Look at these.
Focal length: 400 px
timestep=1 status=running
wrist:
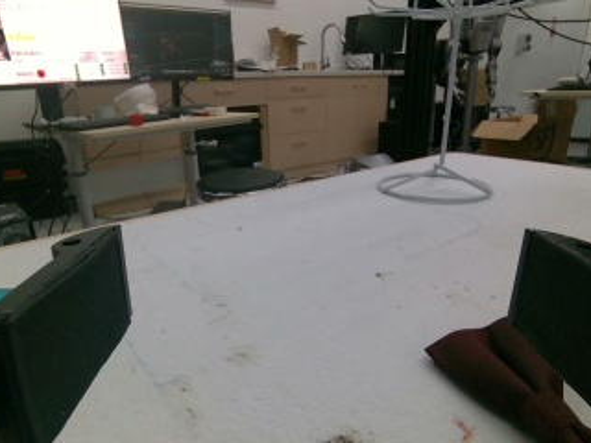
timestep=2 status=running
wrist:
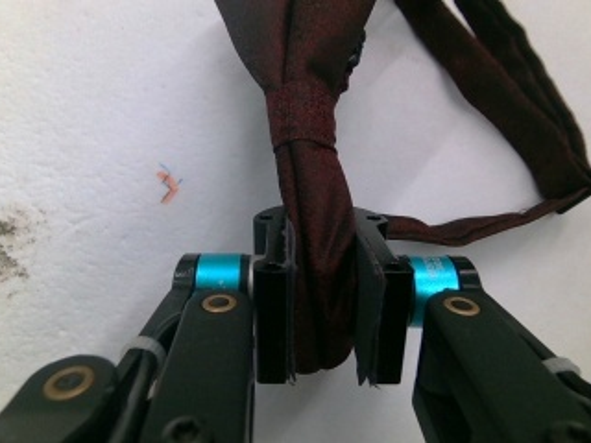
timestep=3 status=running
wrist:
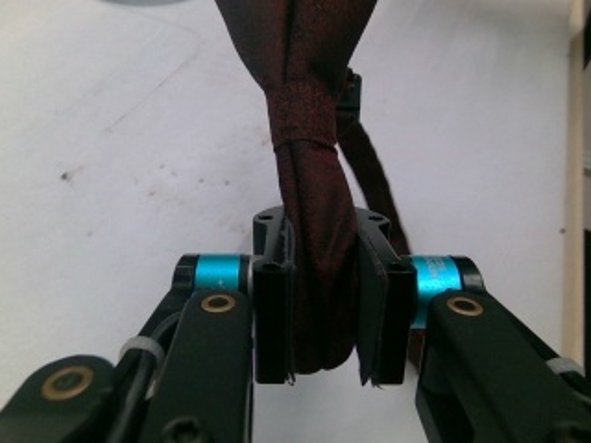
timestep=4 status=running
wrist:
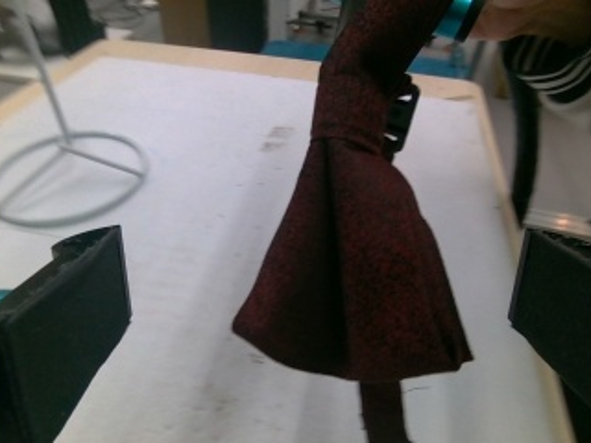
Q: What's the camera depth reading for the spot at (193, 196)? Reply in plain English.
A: Its depth is about 0.34 m.
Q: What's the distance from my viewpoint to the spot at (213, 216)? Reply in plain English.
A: 0.33 m or so.
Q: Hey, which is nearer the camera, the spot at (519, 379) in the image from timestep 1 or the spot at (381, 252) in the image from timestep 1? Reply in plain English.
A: The spot at (519, 379) in the image from timestep 1, it seems.
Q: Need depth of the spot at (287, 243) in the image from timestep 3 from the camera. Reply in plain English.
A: About 0.09 m from the camera.
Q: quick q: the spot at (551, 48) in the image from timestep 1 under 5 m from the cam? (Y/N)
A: Y
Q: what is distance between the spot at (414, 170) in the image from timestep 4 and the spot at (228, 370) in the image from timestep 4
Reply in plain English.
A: Around 0.25 m.
